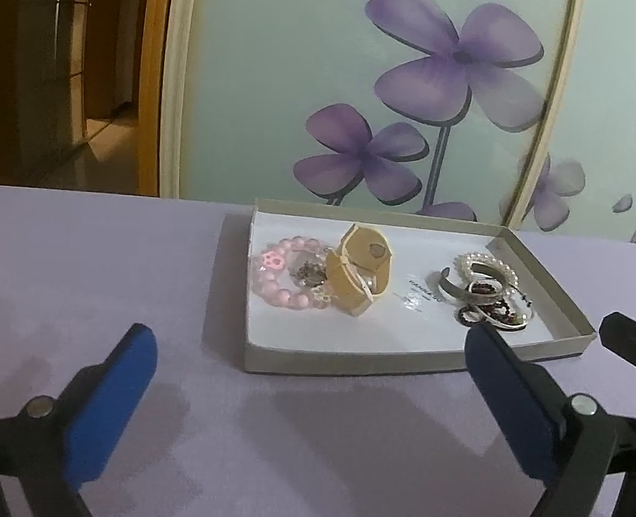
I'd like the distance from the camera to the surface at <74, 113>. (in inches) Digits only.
80.2
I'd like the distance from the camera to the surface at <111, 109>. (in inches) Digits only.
107.4
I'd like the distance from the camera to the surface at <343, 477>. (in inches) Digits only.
6.9
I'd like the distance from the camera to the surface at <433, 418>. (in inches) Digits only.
8.5
